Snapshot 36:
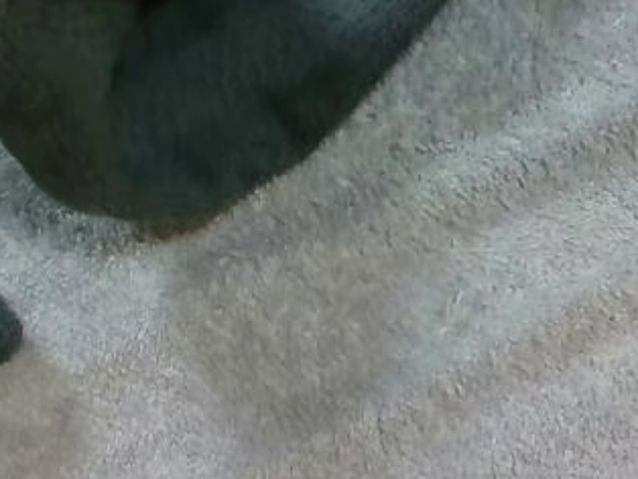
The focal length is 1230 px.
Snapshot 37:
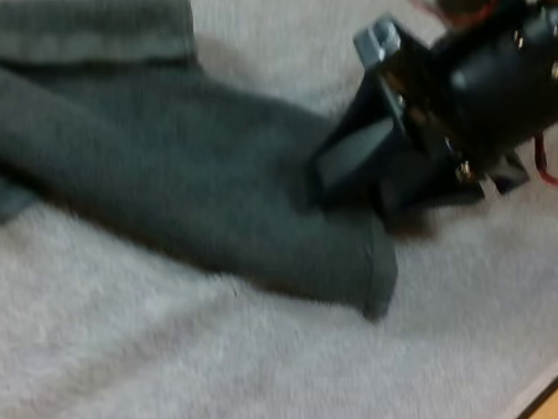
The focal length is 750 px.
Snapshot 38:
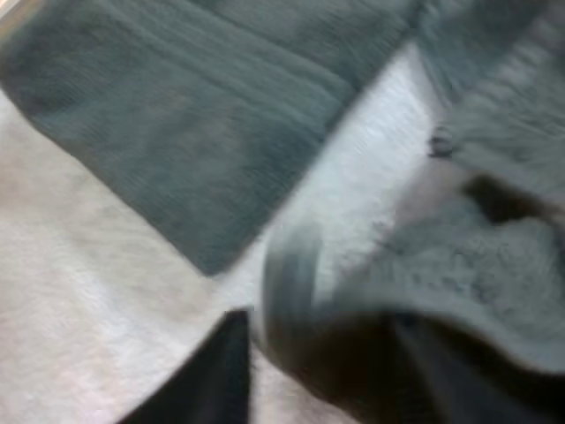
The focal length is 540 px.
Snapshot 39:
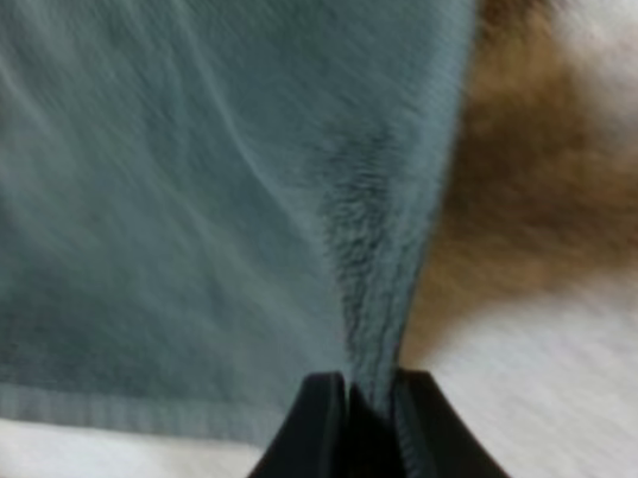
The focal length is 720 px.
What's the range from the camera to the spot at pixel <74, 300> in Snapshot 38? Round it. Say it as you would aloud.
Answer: Nine inches
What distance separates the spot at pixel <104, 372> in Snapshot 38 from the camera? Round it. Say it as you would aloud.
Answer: Nine inches
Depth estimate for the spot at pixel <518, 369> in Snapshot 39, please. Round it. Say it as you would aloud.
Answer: Eight inches
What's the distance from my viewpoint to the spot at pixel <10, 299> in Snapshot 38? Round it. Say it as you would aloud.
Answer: Ten inches
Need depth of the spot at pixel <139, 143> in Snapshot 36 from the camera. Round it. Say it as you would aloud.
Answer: Thirteen inches
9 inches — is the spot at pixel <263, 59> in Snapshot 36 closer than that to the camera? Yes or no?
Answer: No
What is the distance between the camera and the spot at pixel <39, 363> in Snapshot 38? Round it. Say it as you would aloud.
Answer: Nine inches
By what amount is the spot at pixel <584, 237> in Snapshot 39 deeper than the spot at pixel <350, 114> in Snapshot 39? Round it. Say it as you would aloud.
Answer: One inch
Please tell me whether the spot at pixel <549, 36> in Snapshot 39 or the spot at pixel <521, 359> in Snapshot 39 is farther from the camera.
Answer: The spot at pixel <521, 359> in Snapshot 39
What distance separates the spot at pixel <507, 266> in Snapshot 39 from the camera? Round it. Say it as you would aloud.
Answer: Seven inches
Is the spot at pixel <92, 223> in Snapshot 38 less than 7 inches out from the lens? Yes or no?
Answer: No
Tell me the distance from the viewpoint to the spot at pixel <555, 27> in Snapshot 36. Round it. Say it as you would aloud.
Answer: Thirteen inches
